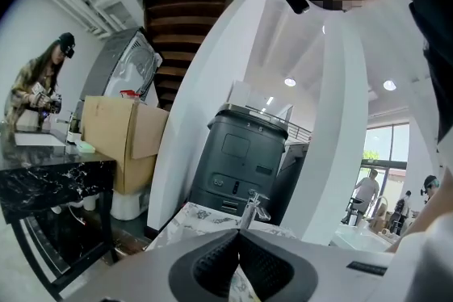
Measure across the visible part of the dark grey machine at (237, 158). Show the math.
Actual size ≈ 51.5 cm
Edges: (203, 149), (278, 170)
Size in pixels = √((278 − 203)² + (170 − 149)²) = 78 px
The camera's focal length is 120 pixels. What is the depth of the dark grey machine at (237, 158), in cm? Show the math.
Depth = focal length × actual size / size in pixels = 120 × 51.5 / 78 = 79.2 cm
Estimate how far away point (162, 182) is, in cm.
67.0
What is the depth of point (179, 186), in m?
0.91
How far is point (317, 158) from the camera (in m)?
0.57
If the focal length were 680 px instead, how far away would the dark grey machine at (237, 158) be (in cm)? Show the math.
Depth = focal length × actual size / size in pixels = 680 × 51.5 / 78 = 449.0 cm
